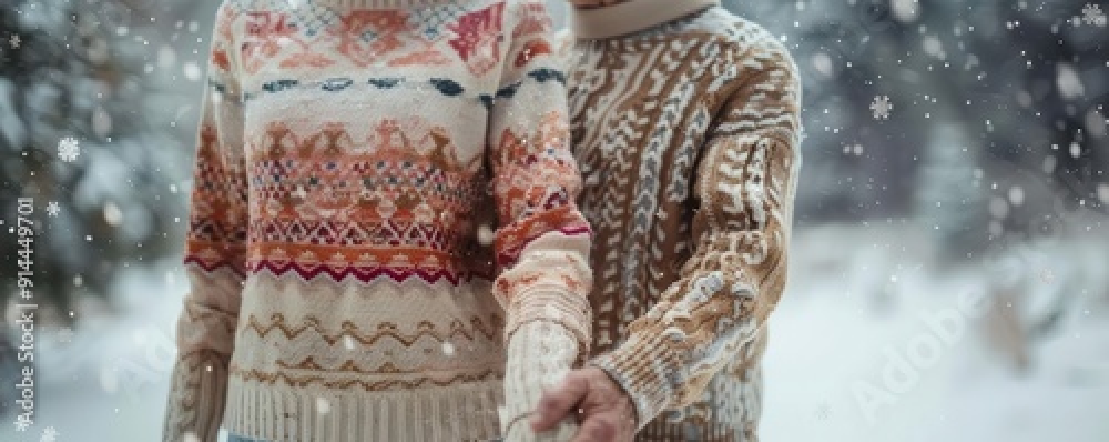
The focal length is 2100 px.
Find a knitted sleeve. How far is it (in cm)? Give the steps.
Location: (724, 245)
Endpoints: (644, 423), (790, 63)
Size in the image = √((790 − 644)² + (423 − 63)²) = 388 px
Actual size ≈ 48.4 cm
Depth = focal length × actual size / size in the image = 2100 × 48.4 / 388 = 262.0 cm
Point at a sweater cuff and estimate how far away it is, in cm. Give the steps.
Location: (644, 374)
Endpoints: (628, 340), (662, 412)
Size in the image = √((662 − 628)² + (412 − 340)²) = 80 px
Actual size ≈ 9.0 cm
Depth = focal length × actual size / size in the image = 2100 × 9.0 / 80 = 236.2 cm
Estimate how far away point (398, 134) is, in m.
2.641
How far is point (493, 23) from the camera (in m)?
2.690
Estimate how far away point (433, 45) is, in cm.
268.2
